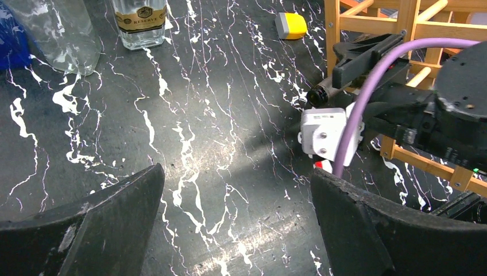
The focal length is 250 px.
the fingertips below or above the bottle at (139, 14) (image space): Below
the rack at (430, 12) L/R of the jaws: Right
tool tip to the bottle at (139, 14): 10.2 inches
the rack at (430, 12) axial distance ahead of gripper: 10.2 inches
